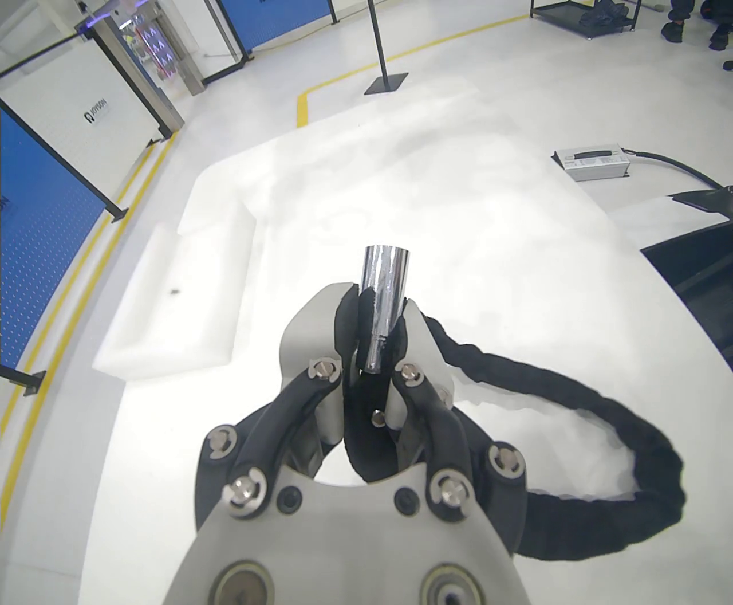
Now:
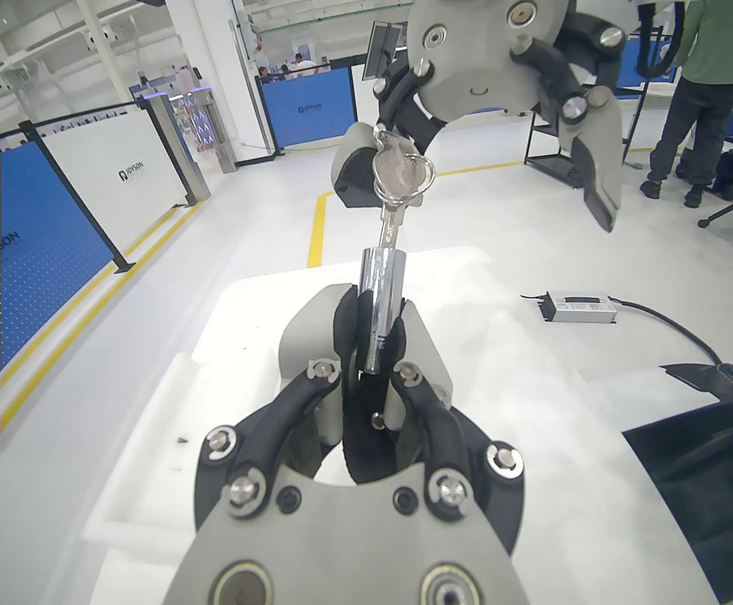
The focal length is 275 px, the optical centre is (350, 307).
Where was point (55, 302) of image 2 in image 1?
[65, 259]
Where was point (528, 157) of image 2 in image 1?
[534, 8]
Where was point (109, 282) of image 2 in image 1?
[109, 233]
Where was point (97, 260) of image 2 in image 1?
[91, 211]
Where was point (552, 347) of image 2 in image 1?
[530, 145]
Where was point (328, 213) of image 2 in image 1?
[312, 111]
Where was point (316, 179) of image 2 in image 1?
[293, 78]
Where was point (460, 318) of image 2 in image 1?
[433, 141]
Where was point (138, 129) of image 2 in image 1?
[90, 63]
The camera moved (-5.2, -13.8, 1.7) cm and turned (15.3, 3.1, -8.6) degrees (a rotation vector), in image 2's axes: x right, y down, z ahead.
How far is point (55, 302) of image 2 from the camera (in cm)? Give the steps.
In image 1: (65, 259)
Lens distortion: too large to triangulate
Depth ≈ 171.8 cm
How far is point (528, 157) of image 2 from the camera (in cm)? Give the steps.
In image 1: (534, 8)
Lens distortion: too large to triangulate
Depth ≈ 277.2 cm
